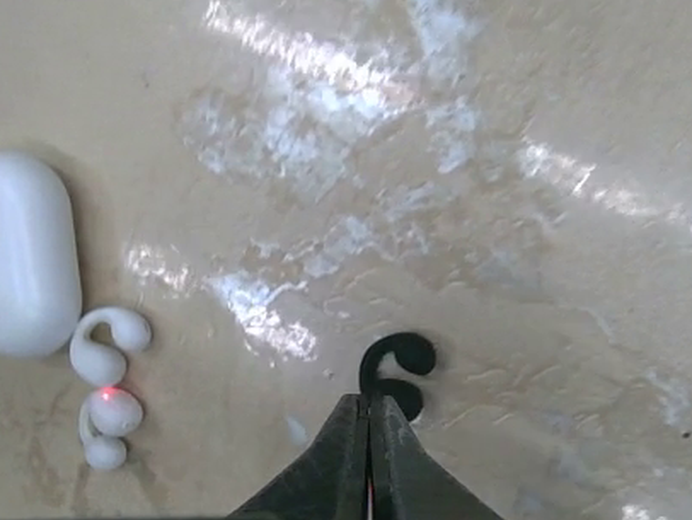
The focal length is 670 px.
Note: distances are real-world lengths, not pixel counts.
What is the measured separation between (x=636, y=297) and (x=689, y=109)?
53 mm

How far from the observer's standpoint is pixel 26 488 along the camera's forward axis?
0.789 feet

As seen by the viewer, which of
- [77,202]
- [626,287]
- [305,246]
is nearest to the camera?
[626,287]

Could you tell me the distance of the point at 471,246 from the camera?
198 millimetres

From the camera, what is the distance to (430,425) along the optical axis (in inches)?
7.91

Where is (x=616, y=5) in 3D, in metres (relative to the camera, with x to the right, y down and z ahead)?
(0.074, -0.069, 0.188)

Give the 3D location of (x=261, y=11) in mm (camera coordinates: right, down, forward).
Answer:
(-26, -76, 216)

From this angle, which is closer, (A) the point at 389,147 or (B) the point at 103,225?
(A) the point at 389,147

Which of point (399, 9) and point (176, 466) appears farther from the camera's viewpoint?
point (176, 466)

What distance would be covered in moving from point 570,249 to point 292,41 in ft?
0.34

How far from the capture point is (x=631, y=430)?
0.18 m

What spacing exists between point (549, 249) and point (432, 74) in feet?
0.20

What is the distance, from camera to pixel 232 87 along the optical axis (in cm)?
21.8

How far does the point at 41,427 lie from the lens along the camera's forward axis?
23.8cm

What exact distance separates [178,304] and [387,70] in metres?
0.10

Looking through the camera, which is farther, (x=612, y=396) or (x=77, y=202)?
(x=77, y=202)

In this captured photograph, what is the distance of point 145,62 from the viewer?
0.743 feet

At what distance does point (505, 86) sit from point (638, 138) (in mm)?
40

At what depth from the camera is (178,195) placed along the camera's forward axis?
22.3cm

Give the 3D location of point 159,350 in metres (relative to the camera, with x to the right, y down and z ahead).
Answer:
(-0.062, 0.031, 0.226)

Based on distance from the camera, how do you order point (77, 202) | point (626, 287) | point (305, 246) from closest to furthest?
point (626, 287), point (305, 246), point (77, 202)

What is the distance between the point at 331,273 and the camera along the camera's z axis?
0.687 feet
